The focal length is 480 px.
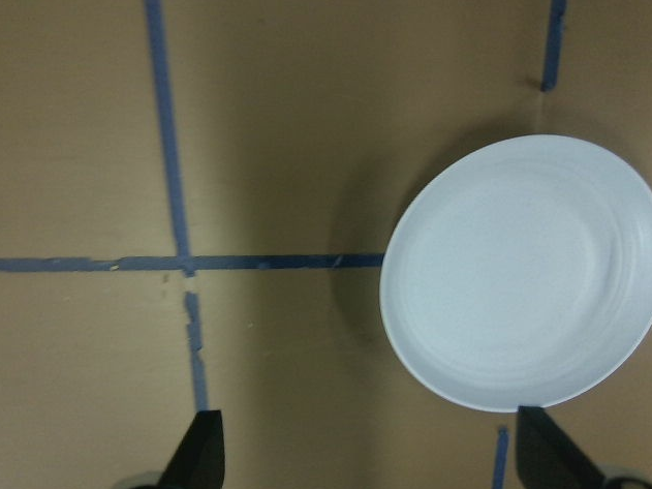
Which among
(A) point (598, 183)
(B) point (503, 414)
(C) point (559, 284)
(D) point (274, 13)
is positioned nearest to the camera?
(D) point (274, 13)

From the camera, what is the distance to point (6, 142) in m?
0.303

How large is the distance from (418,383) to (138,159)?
26.2cm

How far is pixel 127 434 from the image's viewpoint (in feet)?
1.219

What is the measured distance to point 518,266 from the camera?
0.347 metres

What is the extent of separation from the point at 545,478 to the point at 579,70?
10.95 inches

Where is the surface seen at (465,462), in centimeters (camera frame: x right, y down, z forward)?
(11.7, 18.3, 40.0)

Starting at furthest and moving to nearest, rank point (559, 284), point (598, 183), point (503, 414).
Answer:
point (503, 414)
point (559, 284)
point (598, 183)

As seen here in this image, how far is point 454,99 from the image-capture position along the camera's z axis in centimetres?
31.3

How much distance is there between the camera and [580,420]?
396 mm

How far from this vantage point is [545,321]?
1.183ft

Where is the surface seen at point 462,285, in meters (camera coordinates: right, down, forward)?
(0.099, 0.030, 0.348)

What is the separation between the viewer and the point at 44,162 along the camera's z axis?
0.308m

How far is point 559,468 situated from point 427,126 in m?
0.240

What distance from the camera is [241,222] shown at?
328 mm

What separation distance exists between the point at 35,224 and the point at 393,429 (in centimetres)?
30.3

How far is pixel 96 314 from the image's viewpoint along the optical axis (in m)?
0.341

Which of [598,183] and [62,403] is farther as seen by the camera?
[62,403]

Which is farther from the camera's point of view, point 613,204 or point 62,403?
point 62,403

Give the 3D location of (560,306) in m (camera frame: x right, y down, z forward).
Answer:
(0.176, 0.046, 0.358)

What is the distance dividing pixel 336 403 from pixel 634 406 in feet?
0.821

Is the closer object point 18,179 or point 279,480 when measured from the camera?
point 18,179

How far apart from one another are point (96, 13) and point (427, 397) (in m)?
0.350
